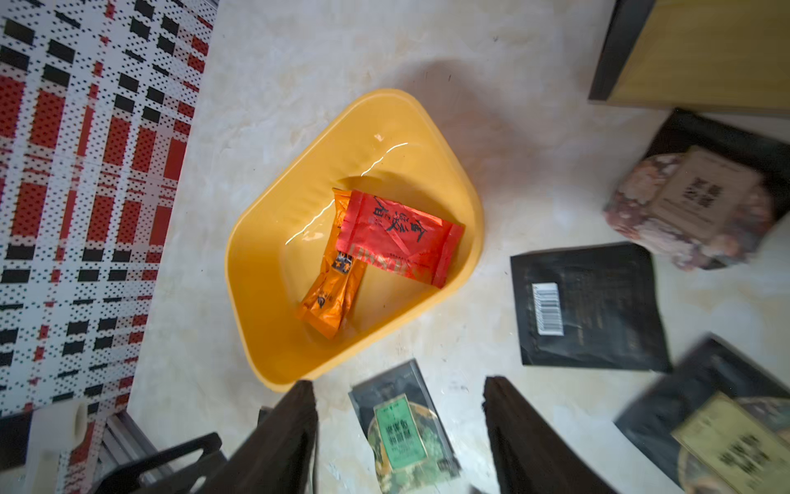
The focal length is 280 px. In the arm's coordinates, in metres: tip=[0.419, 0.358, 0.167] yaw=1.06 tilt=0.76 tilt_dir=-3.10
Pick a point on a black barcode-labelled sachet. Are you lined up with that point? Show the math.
Black barcode-labelled sachet: at (544, 290)
Spot straight below the gripper: (479, 338)
Error right in the image ~ 0.051 m
Error up in the image ~ 0.036 m
Image right, in the arm's axes = (cos(yaw), sin(yaw)) = (cos(1.06), sin(1.06)) = (0.489, 0.872)
Image up, in the arm's axes = (-sin(yaw), cos(yaw)) = (-0.872, 0.489)
Move = error right * image right + error up * image up = 0.051 * (0.489, 0.872) + 0.036 * (-0.872, 0.489) = (-0.006, 0.062) m
New position = tip + move = (0.419, 0.358) + (-0.006, 0.062) = (0.413, 0.420) m
Distance to move = sqrt((-0.006)**2 + 0.062**2) = 0.062 m
Lined up (within 0.02 m)? 0.062 >= 0.02, so no
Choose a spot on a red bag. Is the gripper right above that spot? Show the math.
Red bag: at (404, 241)
Spot straight below the gripper: (479, 338)
Error right in the image ~ -0.054 m
Error up in the image ~ 0.075 m
Image right, in the arm's axes = (cos(yaw), sin(yaw)) = (cos(1.06), sin(1.06)) = (0.489, 0.872)
Image up, in the arm's axes = (-sin(yaw), cos(yaw)) = (-0.872, 0.489)
Move = error right * image right + error up * image up = -0.054 * (0.489, 0.872) + 0.075 * (-0.872, 0.489) = (-0.092, -0.010) m
New position = tip + move = (0.419, 0.358) + (-0.092, -0.010) = (0.327, 0.348) m
Distance to move = sqrt((-0.092)**2 + (-0.010)**2) = 0.093 m
Lined up (within 0.02 m)? 0.093 >= 0.02, so no
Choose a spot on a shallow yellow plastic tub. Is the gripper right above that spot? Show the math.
Shallow yellow plastic tub: at (382, 151)
Spot straight below the gripper: (479, 338)
Error right in the image ~ -0.082 m
Error up in the image ~ 0.164 m
Image right, in the arm's axes = (cos(yaw), sin(yaw)) = (cos(1.06), sin(1.06)) = (0.489, 0.872)
Image up, in the arm's axes = (-sin(yaw), cos(yaw)) = (-0.872, 0.489)
Move = error right * image right + error up * image up = -0.082 * (0.489, 0.872) + 0.164 * (-0.872, 0.489) = (-0.183, 0.009) m
New position = tip + move = (0.419, 0.358) + (-0.183, 0.009) = (0.236, 0.367) m
Distance to move = sqrt((-0.183)**2 + 0.009**2) = 0.183 m
Lined up (within 0.02 m)? 0.183 >= 0.02, so no
